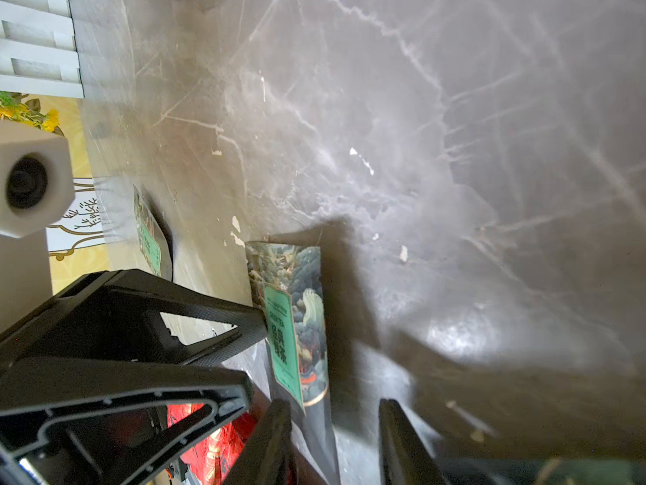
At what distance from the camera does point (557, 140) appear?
62 millimeters.
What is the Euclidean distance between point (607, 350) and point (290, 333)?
102 millimeters.
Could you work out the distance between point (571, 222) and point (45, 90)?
578 millimeters.
